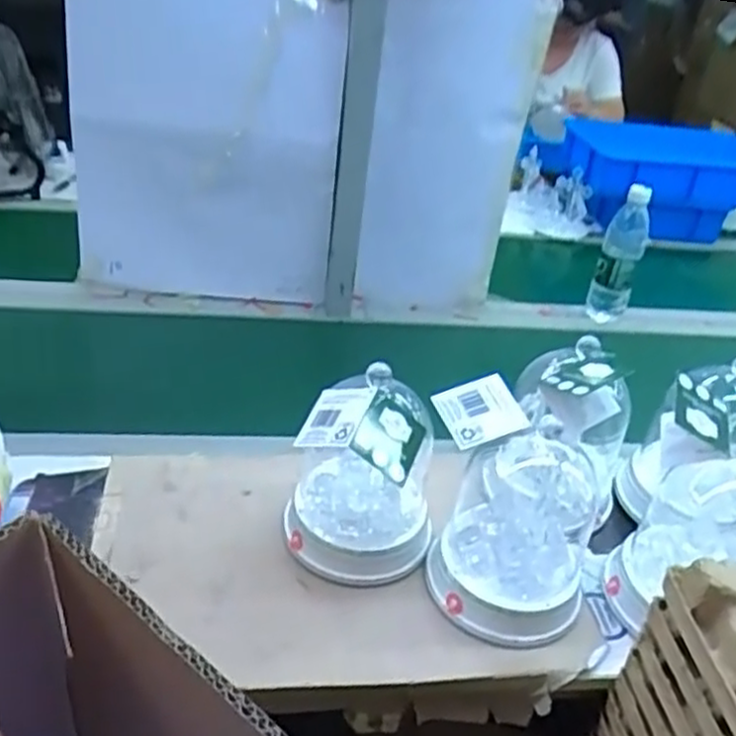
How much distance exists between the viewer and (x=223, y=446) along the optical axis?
3.001 feet

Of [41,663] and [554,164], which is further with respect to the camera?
[554,164]

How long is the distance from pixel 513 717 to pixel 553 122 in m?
1.901

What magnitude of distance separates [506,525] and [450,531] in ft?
0.194

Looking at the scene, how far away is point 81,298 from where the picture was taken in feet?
3.837

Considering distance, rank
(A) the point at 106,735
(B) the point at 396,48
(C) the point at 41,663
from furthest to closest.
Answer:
(B) the point at 396,48, (C) the point at 41,663, (A) the point at 106,735

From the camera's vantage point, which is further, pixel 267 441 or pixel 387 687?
pixel 267 441

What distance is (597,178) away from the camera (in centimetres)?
158.4

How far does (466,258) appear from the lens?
1254 millimetres

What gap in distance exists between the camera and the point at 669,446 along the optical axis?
2.426ft

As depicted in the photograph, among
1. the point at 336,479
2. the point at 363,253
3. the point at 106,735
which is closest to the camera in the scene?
the point at 106,735

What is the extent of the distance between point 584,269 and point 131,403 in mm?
956

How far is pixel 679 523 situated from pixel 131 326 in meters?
0.815

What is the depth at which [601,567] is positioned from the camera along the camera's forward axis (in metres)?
0.806

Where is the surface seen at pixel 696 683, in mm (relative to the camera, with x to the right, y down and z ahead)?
(250, 240, 576)

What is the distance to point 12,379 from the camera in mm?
1144

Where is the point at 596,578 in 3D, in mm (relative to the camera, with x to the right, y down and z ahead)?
(241, 222, 798)

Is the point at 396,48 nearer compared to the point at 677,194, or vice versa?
the point at 396,48

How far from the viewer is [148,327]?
1.167 m

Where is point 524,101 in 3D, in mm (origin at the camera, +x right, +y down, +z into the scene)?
(230, -392, 1111)

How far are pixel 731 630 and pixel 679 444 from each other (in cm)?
21.6

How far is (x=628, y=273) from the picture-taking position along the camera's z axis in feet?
4.117

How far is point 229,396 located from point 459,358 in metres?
0.400
